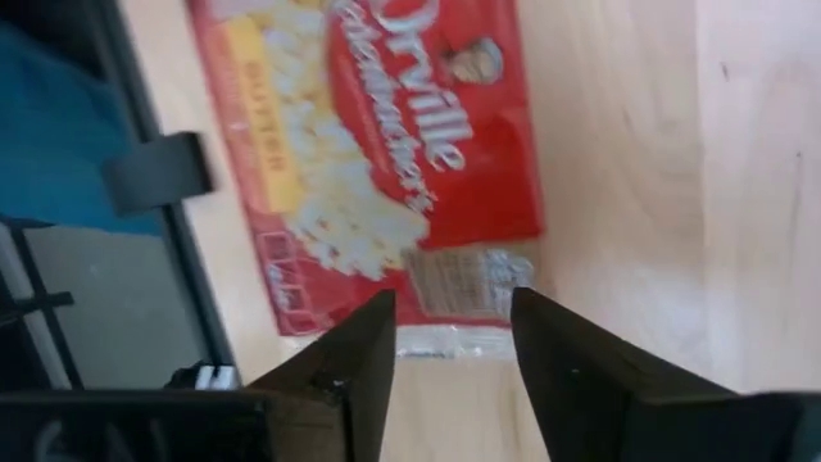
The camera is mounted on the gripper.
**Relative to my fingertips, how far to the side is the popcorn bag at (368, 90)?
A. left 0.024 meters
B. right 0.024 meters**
A

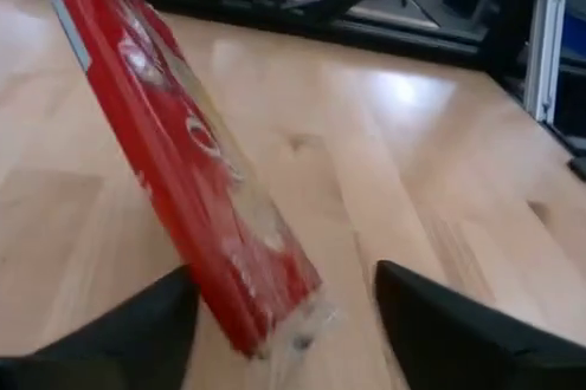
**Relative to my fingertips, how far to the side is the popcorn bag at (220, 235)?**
left 0.018 meters

